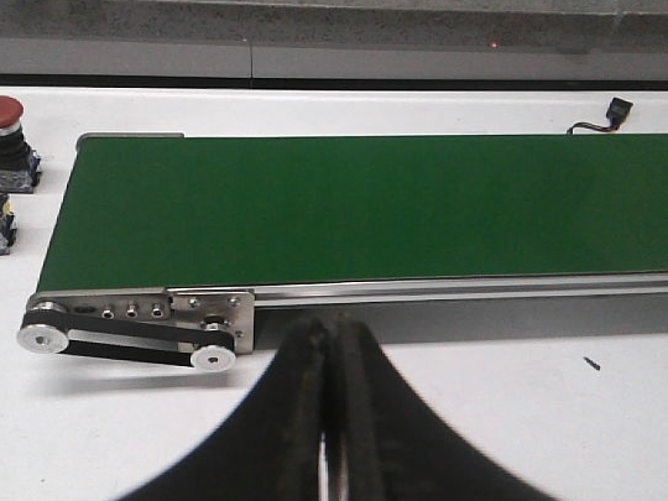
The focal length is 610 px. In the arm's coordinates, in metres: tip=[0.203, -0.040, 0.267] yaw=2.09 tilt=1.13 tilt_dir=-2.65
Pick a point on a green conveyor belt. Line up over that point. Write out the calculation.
Green conveyor belt: at (161, 210)
Going straight down, the gripper lands: below the picture
Gap right in the picture: about -0.095 m
Gap up in the picture: about 0.241 m
Picture right, in the arm's axes = (cos(yaw), sin(yaw)) = (cos(2.09), sin(2.09)) = (-0.496, 0.868)
Picture up, in the arm's axes = (-sin(yaw), cos(yaw)) = (-0.868, -0.496)
Move = gap right * picture right + gap up * picture up = -0.095 * (-0.496, 0.868) + 0.241 * (-0.868, -0.496) = (-0.162, -0.202) m
Target = tip + move = (0.203, -0.040) + (-0.162, -0.202) = (0.041, -0.242) m
Length of the move = sqrt((-0.162)^2 + (-0.202)^2) = 0.259 m
Lined up to begin with (within 0.02 m)? 0.259 >= 0.02, so no
